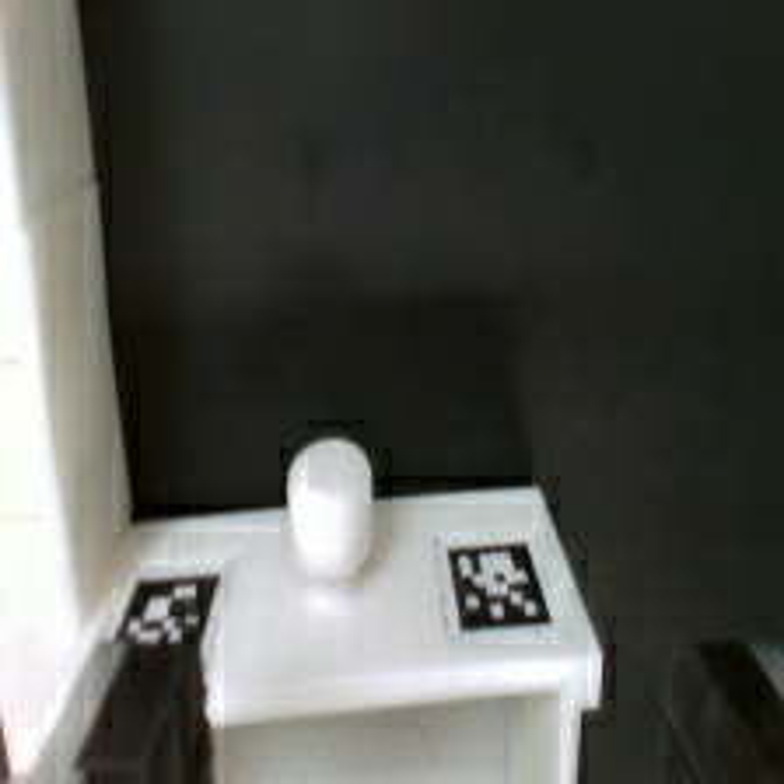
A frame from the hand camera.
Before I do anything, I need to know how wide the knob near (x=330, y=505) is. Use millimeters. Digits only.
18
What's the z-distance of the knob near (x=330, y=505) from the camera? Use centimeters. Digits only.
11.5
